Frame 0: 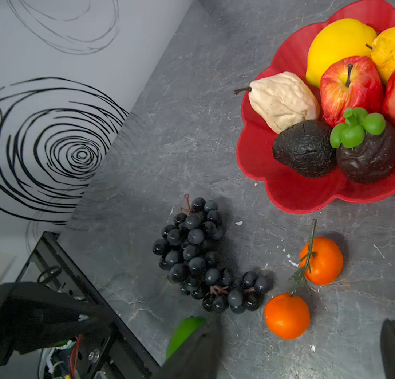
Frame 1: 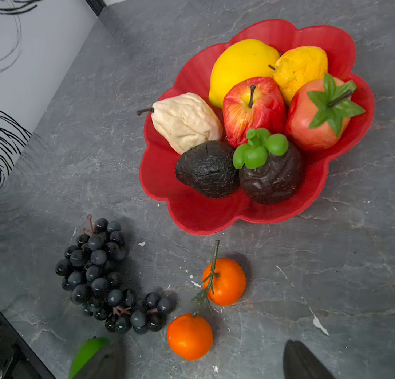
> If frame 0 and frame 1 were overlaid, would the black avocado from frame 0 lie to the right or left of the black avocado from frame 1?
right
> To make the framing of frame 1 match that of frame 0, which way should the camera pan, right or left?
left
